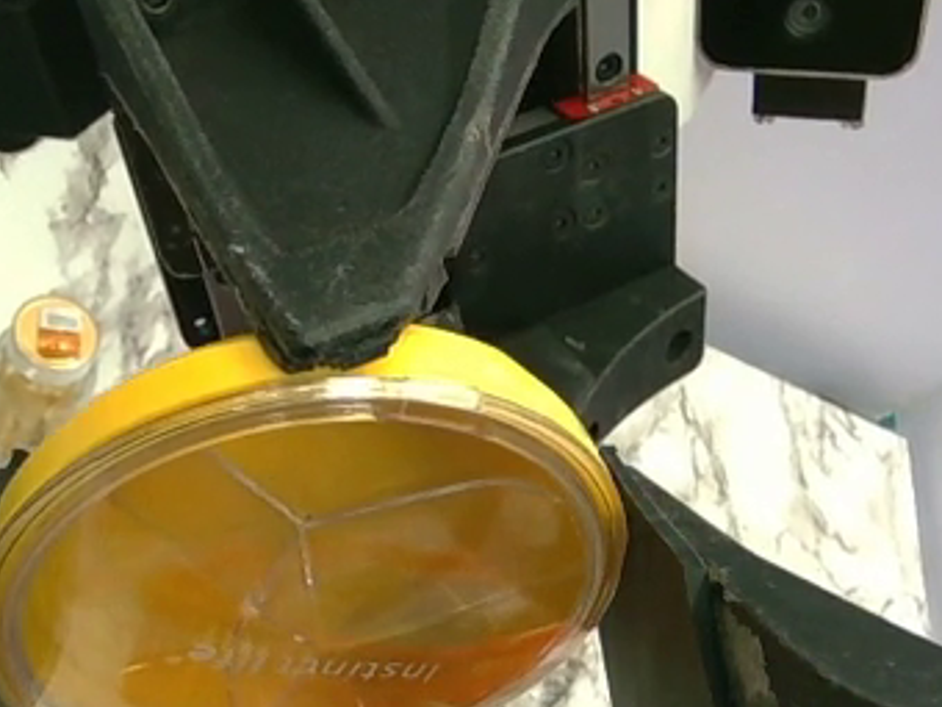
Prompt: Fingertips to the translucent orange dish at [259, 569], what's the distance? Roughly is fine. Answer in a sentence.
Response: The gap between the jaw tips and the translucent orange dish is about 0.03m.

